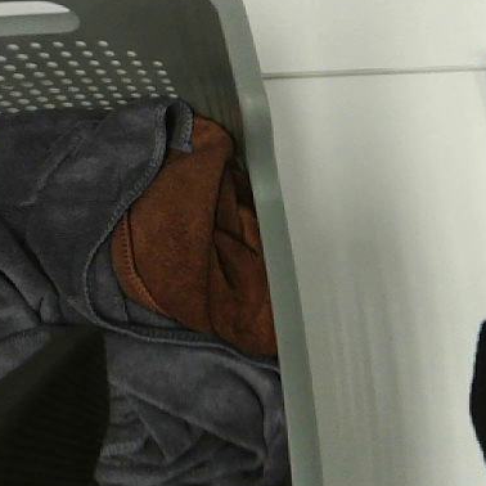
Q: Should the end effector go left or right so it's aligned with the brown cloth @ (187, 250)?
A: Left.
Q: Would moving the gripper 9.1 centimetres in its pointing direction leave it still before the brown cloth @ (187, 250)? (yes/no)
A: Yes.
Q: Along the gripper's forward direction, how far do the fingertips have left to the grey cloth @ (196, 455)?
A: 17.3 centimetres.
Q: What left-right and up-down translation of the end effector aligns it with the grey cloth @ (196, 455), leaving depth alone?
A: 4.8 centimetres to the left, then 17.9 centimetres down.
